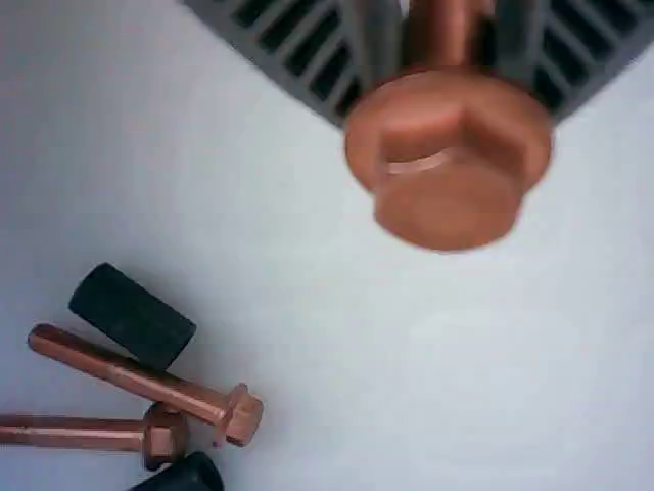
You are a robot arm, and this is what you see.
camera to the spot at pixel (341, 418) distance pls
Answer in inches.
11.6
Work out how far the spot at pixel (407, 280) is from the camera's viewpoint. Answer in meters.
0.305
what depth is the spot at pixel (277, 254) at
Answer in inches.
12.1
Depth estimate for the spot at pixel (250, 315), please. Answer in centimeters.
30.2
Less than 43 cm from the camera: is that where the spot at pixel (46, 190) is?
Yes
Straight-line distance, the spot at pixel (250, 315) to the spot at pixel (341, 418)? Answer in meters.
0.088
